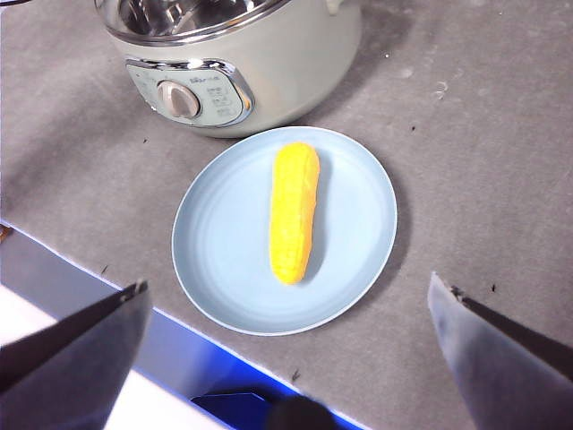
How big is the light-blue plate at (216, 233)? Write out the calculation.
Actual span: about 20.3 cm
Edges: (172, 231), (396, 231)
Apparent span = 396 - 172 = 224 px
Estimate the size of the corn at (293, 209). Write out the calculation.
Actual span: about 13.1 cm
Edges: (290, 284), (297, 141)
Apparent span = sqrt((297 - 290)^2 + (284 - 141)^2) = 143 px
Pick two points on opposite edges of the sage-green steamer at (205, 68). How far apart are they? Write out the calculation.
Actual span: about 21.1 cm
Edges: (126, 68), (348, 68)
Apparent span = 348 - 126 = 222 px
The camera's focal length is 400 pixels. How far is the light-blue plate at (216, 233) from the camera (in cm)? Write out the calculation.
Distance from the camera = focal length * actual span / apparent span = 400 * 20.3 / 224 = 36.2 cm
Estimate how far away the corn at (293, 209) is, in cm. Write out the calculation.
Distance from the camera = focal length * actual span / apparent span = 400 * 13.1 / 143 = 36.6 cm
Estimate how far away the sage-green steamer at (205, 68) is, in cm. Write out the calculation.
Distance from the camera = focal length * actual span / apparent span = 400 * 21.1 / 222 = 38.0 cm
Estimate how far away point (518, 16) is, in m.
0.428
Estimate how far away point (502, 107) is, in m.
0.379
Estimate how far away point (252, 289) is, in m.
0.349
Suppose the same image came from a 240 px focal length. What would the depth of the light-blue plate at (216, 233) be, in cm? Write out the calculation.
Distance from the camera = focal length * actual span / apparent span = 240 * 20.3 / 224 = 21.8 cm
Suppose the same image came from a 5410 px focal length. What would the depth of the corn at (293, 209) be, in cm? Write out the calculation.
Distance from the camera = focal length * actual span / apparent span = 5410 * 13.1 / 143 = 495.6 cm
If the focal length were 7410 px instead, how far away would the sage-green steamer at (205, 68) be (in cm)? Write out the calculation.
Distance from the camera = focal length * actual span / apparent span = 7410 * 21.1 / 222 = 704.3 cm
